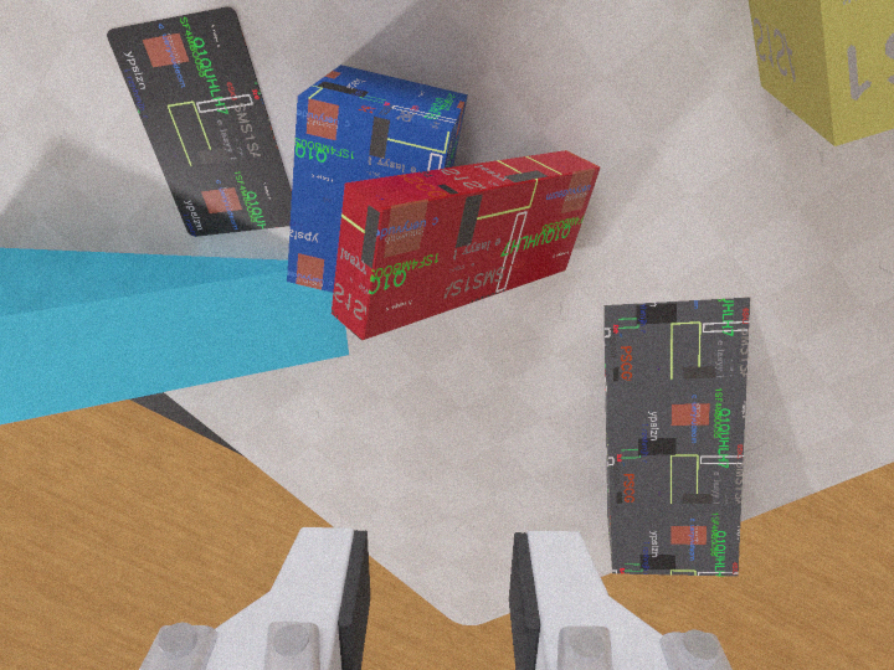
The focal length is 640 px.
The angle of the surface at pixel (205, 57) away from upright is 90 deg.
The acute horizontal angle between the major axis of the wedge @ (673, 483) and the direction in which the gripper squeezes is 81 deg.
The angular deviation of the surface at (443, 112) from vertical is 0 deg.
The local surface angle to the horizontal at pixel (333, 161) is 0 deg.
